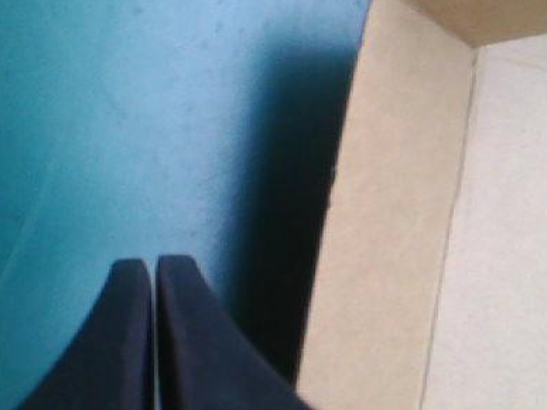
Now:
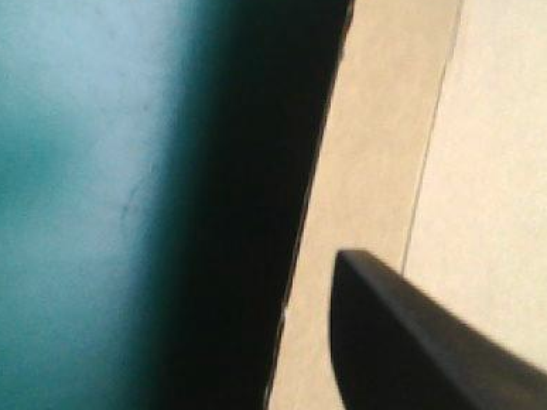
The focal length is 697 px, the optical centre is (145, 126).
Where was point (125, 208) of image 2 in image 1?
hidden
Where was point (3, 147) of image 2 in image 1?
[80, 264]
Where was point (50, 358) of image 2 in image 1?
out of view
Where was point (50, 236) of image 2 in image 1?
hidden
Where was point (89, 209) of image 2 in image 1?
hidden
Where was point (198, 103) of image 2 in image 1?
[237, 231]
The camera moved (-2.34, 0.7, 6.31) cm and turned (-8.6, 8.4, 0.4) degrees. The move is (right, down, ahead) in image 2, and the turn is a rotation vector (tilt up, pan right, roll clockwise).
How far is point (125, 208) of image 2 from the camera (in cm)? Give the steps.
In image 1: hidden, so can't triangulate
Estimated depth ≈ 24.3 cm
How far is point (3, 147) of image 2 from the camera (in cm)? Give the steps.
In image 1: (80, 264)
Lens distortion: small
With the camera's turn undone = (80, 264) rotated by (8.6, -8.4, -0.4) degrees = (-23, 160)
Disparity in x = -23 − 3 = -26 px
Pixels from centre = -23 − 145 = -168 px
Depth = (focal length × move right − pixels from centre × move ahead) ÷ disparity = (697 × (-2.34) − (-168) × 6.31) ÷ (-26) = (-1630.98 − (-1060.08)) ÷ (-26) = -570.9 ÷ (-26) = 22.0 cm
